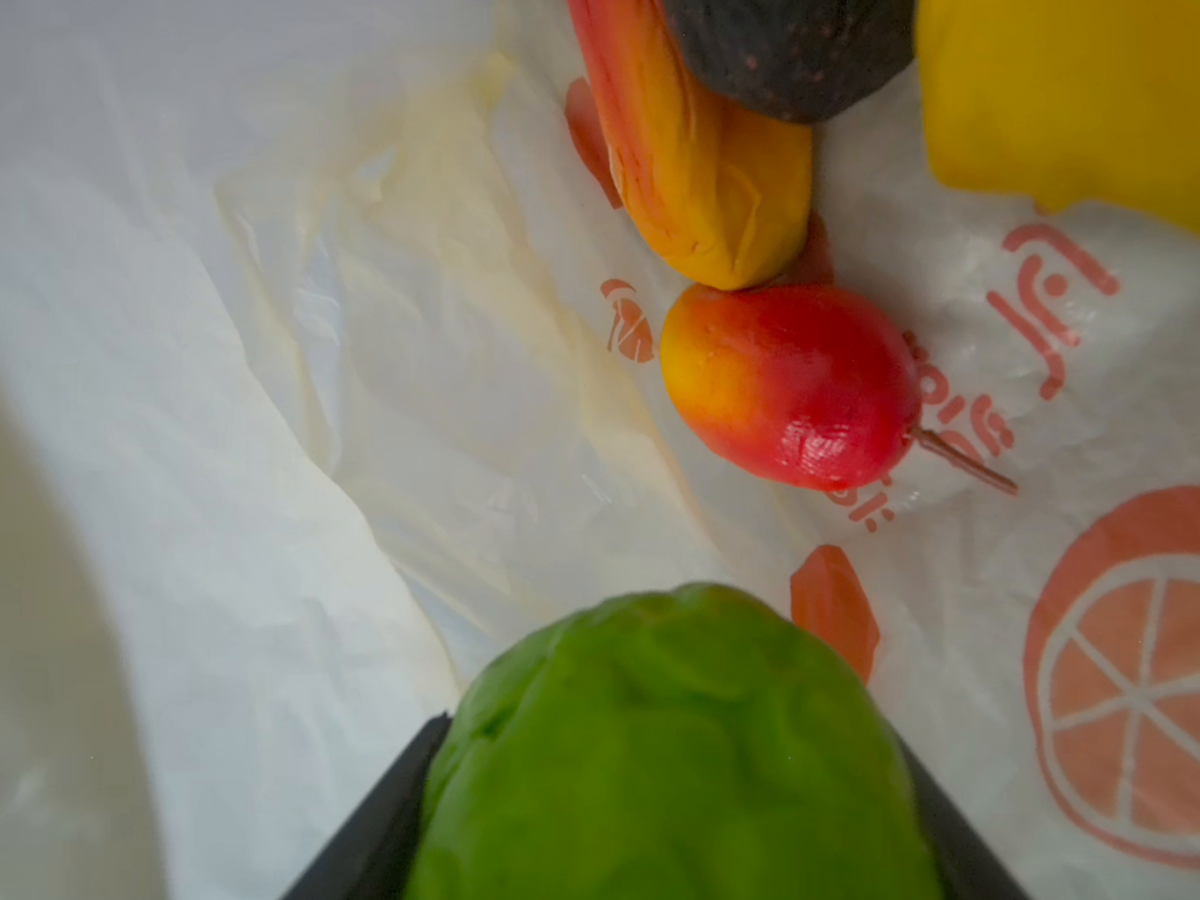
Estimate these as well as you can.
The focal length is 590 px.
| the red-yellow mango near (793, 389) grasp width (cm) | 6.3 |
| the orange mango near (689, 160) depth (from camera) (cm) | 13.0 |
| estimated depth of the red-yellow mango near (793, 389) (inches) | 5.3 |
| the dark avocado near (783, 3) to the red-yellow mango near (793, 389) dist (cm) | 7.2 |
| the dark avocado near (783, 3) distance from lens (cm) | 8.8 |
